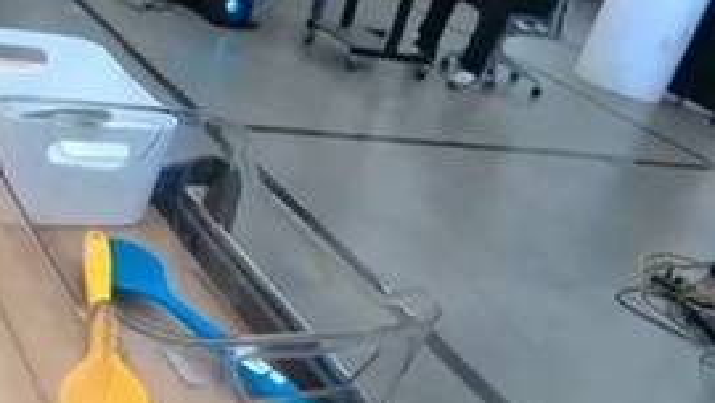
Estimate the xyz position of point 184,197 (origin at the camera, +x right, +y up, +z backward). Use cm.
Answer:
(-13.2, 0.3, -65.1)

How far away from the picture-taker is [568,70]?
21.922 feet

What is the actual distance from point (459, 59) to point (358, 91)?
894mm

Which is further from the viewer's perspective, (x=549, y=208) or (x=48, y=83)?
(x=549, y=208)

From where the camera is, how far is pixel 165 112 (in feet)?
1.974

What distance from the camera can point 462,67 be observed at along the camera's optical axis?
5419 mm

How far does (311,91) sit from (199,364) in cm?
409.0

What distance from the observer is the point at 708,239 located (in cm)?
423.8

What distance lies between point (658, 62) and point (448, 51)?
136.1cm

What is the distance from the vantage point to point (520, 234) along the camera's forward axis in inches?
140.17

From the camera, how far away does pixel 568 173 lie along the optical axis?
15.110ft

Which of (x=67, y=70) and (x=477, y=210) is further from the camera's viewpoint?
(x=477, y=210)

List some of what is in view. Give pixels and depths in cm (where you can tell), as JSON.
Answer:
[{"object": "blue spoon", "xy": [191, 316], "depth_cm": 51.8}, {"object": "yellow spoon", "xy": [101, 369], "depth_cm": 43.2}, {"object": "clear tub", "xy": [305, 332]}]

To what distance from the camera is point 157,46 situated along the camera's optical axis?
14.654ft

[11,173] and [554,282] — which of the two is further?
[554,282]

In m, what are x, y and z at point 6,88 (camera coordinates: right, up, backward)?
(-0.262, 0.084, -0.630)

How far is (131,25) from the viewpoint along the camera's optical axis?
468.9 cm

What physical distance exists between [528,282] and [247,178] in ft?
8.342
